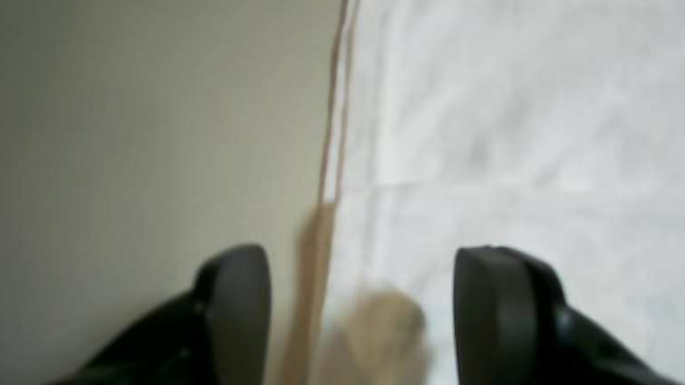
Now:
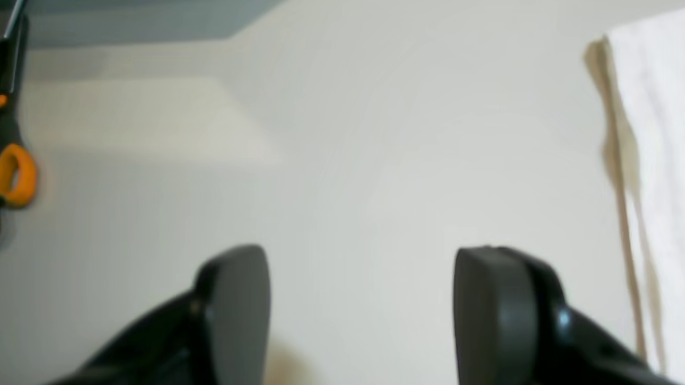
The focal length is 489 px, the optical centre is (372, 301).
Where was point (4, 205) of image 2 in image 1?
out of view
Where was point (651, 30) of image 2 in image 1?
out of view
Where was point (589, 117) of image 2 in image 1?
out of view
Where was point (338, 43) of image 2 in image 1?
out of view
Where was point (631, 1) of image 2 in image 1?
out of view
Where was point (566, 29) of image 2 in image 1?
out of view
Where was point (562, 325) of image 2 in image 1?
on the gripper
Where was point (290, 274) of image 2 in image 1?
out of view
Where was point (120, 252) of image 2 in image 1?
out of view
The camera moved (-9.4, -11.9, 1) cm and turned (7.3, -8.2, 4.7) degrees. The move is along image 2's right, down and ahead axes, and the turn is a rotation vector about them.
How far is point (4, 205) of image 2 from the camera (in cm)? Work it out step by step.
In image 1: out of view, so can't triangulate
Estimated depth ~ 37.6 cm
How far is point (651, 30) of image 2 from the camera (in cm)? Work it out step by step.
In image 1: out of view, so can't triangulate
Estimated depth ~ 20.7 cm
